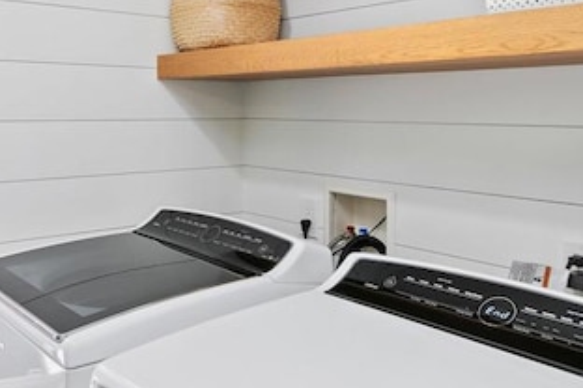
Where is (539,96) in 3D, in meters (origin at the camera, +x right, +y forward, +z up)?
(0.58, 1.57, 0.24)

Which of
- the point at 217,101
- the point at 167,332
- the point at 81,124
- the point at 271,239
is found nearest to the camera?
the point at 167,332

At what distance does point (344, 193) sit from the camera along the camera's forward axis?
2.01 meters

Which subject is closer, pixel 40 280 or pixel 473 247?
pixel 40 280

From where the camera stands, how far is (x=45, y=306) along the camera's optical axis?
1.30m

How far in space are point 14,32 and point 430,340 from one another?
54.4 inches

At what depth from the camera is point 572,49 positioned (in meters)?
1.14

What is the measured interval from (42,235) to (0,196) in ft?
0.57

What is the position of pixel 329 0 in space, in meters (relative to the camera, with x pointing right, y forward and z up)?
(0.12, 1.98, 0.61)

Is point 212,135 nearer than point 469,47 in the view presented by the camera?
No

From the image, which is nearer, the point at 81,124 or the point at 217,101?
the point at 81,124

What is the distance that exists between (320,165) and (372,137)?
0.22m

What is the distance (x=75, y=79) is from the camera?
1887 mm

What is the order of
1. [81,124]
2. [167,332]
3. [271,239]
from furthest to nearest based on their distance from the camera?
[81,124], [271,239], [167,332]

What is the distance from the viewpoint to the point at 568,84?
59.5 inches

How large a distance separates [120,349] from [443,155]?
99cm

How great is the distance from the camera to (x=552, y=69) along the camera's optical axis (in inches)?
60.5

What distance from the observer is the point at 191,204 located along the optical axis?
2216 millimetres

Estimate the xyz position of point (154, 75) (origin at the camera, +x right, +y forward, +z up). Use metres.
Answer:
(-0.46, 2.08, 0.39)

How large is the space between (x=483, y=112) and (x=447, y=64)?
0.24 meters

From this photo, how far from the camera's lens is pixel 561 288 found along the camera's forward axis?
1568 mm

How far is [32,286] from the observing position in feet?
4.65

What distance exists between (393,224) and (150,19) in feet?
3.32
